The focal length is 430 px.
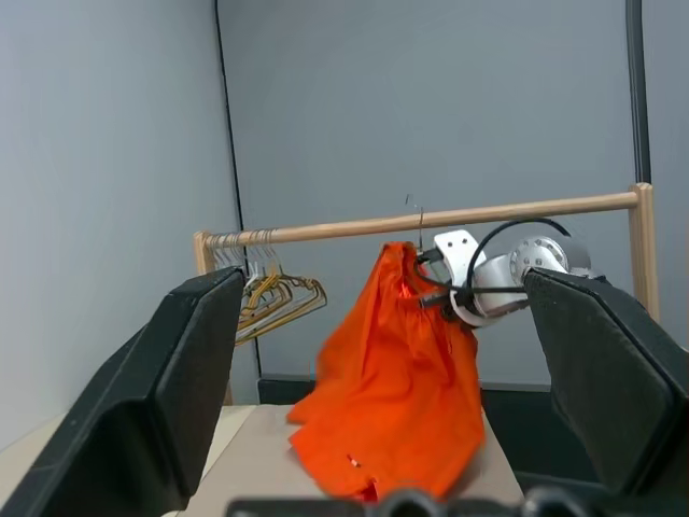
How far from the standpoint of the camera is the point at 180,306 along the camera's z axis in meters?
0.076

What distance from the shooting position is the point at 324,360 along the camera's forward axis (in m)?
0.658

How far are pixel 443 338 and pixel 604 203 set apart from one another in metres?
0.315

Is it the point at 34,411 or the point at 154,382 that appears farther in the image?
the point at 34,411

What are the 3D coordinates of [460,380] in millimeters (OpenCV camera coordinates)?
(136, 139, 503)

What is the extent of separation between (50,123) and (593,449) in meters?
0.992

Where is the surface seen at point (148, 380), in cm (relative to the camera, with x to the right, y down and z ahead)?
(-2.9, 1.7, 6.2)

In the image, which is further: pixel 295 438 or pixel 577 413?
pixel 295 438

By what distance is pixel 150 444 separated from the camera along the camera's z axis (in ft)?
0.211

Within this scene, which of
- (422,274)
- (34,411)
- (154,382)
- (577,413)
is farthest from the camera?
(34,411)

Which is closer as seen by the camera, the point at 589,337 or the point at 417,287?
the point at 589,337

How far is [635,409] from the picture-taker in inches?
2.61

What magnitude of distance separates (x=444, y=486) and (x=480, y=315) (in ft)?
0.604

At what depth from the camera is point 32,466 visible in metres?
0.054

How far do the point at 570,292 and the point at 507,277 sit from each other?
13.79 inches

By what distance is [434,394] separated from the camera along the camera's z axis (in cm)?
53.2

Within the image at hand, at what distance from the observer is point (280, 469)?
53.9 cm

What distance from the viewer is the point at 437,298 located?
486 millimetres

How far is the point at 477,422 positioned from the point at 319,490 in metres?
0.197

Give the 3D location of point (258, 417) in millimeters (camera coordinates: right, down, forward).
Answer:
(-142, 257, 708)

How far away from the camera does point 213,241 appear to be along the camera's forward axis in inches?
29.61

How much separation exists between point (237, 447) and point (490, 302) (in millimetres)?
416

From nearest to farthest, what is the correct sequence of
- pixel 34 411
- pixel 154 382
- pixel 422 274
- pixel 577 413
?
pixel 154 382, pixel 577 413, pixel 422 274, pixel 34 411
